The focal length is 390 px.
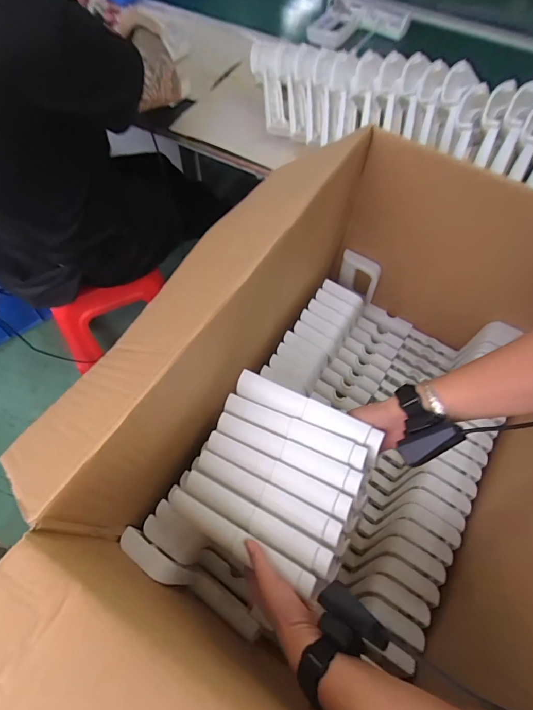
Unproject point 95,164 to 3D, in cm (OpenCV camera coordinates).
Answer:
(-33.8, -37.4, 77.4)

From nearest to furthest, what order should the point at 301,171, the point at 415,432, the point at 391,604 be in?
the point at 415,432 → the point at 391,604 → the point at 301,171

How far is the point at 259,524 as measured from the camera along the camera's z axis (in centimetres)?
46.4

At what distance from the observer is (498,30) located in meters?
1.202

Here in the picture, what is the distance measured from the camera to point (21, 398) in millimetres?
1297

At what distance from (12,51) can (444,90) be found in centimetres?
70.0

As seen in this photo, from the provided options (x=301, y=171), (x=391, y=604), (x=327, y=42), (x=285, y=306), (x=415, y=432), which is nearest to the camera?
(x=415, y=432)

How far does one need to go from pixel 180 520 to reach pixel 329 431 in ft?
0.863

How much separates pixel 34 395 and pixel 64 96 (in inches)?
38.98

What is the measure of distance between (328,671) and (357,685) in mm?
28

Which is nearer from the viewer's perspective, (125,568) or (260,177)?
(125,568)

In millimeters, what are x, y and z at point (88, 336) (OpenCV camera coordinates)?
(-473, -48, 1036)

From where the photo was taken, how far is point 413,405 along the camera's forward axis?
0.472m

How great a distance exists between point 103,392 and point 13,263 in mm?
636

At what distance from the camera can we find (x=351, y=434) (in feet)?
1.586

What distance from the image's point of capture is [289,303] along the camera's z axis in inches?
28.90

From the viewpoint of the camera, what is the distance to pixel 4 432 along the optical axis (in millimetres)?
1250

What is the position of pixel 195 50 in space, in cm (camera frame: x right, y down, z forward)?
(-19.1, -82.1, 107.5)

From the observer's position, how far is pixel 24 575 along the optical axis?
0.302 meters

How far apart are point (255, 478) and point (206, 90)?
2.851ft

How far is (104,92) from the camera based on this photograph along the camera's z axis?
26.13 inches

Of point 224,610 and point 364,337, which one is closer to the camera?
point 224,610

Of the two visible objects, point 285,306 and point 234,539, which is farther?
point 285,306
